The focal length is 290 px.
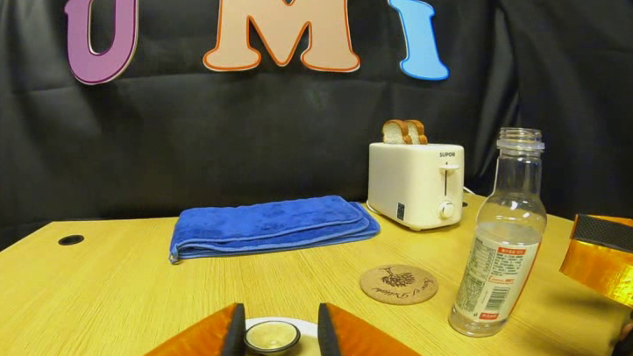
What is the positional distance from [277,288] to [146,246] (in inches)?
9.83

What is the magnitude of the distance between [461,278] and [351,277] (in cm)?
14.4

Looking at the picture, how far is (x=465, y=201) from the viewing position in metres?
0.677

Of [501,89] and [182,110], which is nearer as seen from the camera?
[182,110]

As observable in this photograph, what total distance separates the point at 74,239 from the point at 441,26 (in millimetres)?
1032

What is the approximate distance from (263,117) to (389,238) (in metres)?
0.362

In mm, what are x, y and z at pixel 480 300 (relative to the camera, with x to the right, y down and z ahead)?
(136, 108, 179)

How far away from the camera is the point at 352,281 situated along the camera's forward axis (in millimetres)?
314

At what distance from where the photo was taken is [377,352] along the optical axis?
0.093 metres

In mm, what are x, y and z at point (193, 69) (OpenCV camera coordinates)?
(-239, -251, 485)

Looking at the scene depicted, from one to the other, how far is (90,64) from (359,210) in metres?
0.670

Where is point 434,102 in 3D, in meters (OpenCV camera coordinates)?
(0.306, -0.219, 0.653)

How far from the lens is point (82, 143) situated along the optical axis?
0.438 meters

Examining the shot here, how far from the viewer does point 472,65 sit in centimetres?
64.9

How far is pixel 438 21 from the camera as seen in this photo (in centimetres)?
60.9

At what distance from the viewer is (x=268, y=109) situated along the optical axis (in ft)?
1.830

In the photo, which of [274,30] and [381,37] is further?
[381,37]

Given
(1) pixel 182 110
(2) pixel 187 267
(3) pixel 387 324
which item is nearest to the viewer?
(3) pixel 387 324

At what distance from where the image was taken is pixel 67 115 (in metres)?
0.409

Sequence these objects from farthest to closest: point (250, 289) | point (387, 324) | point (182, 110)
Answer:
point (182, 110) → point (250, 289) → point (387, 324)

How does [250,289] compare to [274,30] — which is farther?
[274,30]

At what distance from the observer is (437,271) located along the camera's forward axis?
0.325 m

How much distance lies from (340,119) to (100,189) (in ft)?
1.852
